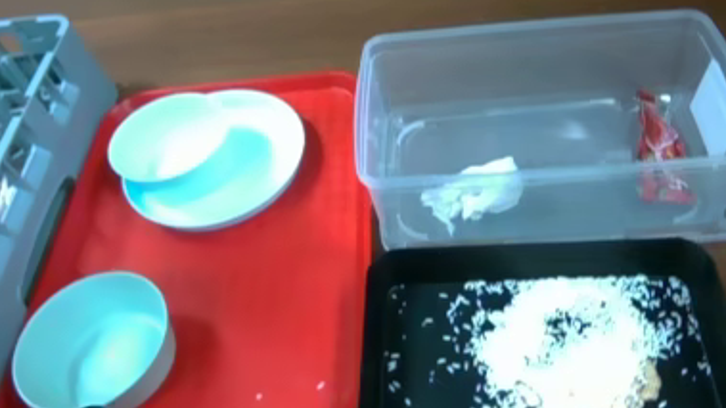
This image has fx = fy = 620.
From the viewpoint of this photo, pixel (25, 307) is 566 mm away.
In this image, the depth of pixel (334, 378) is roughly 484 mm.
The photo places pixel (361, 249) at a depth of 555 mm.
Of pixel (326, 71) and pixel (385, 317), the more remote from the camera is pixel (326, 71).
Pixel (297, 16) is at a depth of 804 mm.
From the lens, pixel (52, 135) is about 628 mm away.
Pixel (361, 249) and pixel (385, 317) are 74 mm apart.
